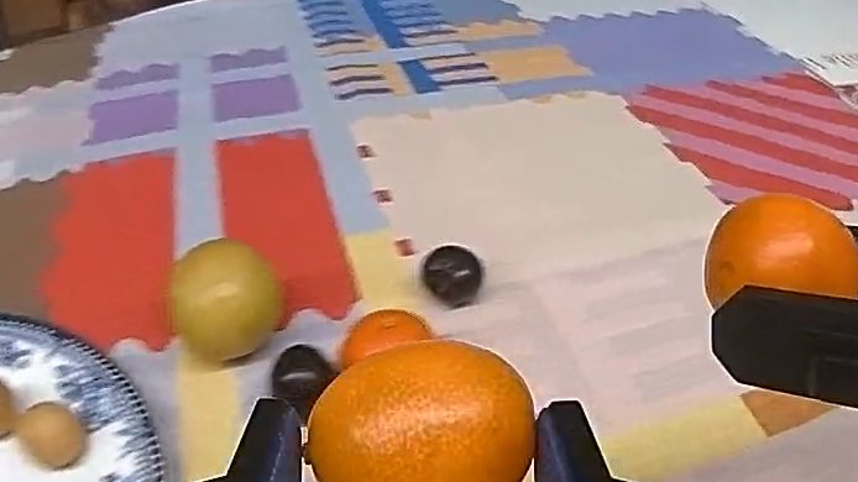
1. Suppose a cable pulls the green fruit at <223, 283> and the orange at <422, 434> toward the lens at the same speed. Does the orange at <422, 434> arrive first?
yes
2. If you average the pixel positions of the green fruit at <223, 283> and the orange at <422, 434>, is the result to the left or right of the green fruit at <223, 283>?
right
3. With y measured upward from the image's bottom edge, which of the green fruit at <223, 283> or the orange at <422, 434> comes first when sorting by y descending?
the green fruit
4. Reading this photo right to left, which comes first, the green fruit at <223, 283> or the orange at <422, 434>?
the orange
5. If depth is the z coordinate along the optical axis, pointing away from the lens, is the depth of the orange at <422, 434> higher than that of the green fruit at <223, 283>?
no
